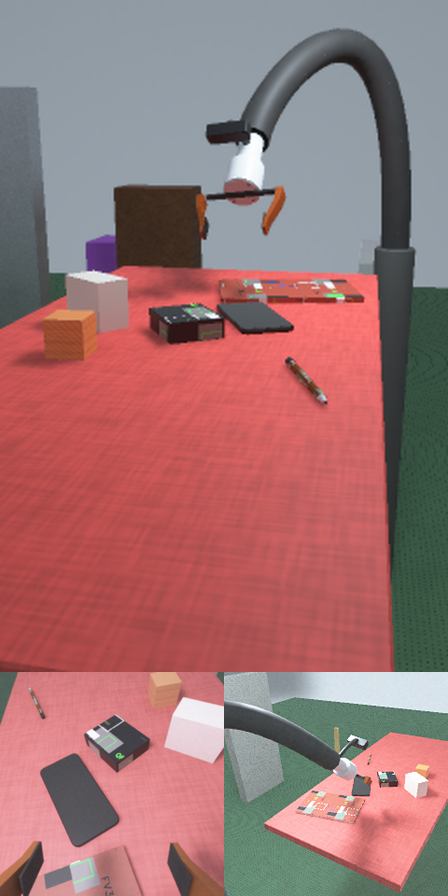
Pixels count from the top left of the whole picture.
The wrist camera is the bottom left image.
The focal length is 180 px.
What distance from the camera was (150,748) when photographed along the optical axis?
0.329 m

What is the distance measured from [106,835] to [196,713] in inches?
8.85

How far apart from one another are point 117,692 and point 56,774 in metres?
0.262

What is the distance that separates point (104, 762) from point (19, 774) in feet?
0.524

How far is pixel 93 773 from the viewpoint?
0.310 meters

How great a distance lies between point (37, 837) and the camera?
259 millimetres

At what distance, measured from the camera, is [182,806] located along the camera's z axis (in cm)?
26.8

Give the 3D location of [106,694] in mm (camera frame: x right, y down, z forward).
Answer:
(-13, -217, 426)

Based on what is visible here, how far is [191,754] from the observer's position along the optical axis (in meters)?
0.310

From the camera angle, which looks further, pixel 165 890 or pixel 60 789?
pixel 60 789

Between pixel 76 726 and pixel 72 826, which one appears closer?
pixel 72 826

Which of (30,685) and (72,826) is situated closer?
(72,826)

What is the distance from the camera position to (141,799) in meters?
0.278

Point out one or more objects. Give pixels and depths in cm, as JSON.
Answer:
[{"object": "phone", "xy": [78, 800], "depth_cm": 27.7}, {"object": "pen", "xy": [37, 704], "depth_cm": 41.3}, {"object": "box", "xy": [117, 742], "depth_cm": 30.4}, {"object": "cube", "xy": [164, 689], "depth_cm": 35.0}, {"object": "block", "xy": [201, 729], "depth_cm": 26.3}]

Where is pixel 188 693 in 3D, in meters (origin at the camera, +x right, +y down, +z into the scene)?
(0.172, -0.206, 0.403)

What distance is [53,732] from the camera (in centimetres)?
37.3

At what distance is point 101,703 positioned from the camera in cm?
41.0

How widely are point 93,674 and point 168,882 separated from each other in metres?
0.511
